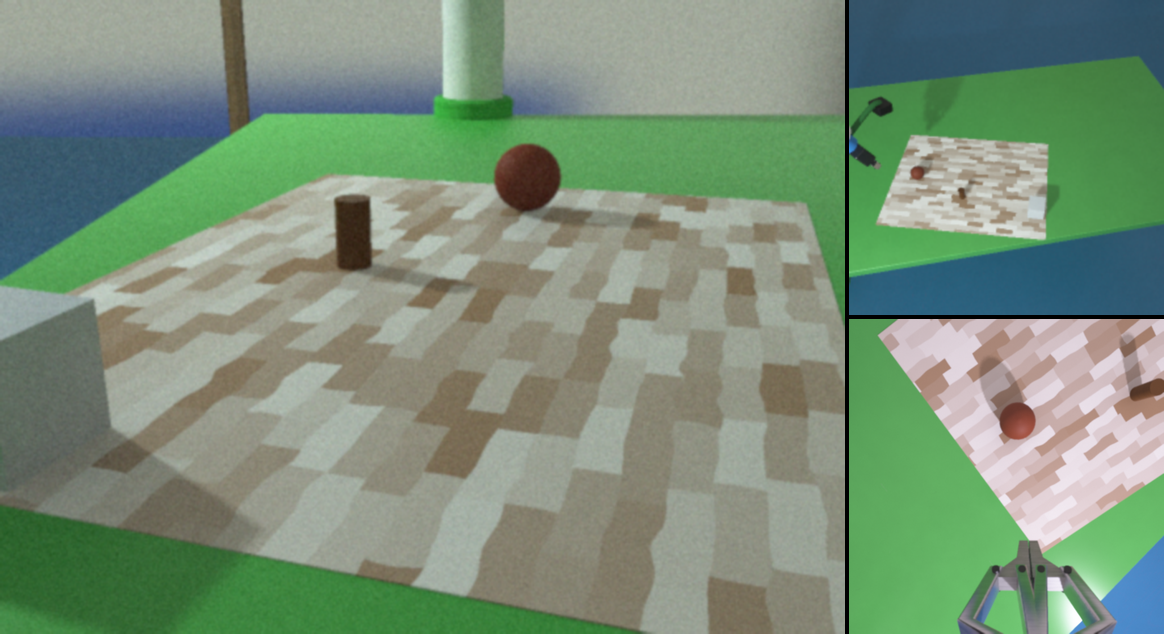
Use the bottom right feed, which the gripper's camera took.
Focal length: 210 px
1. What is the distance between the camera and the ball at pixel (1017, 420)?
around 22 centimetres
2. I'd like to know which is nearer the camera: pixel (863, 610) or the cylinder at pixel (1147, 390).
the cylinder at pixel (1147, 390)
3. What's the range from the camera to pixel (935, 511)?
around 28 centimetres
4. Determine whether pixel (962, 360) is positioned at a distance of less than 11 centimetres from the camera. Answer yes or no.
no
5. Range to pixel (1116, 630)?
around 108 centimetres
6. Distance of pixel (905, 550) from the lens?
around 29 centimetres
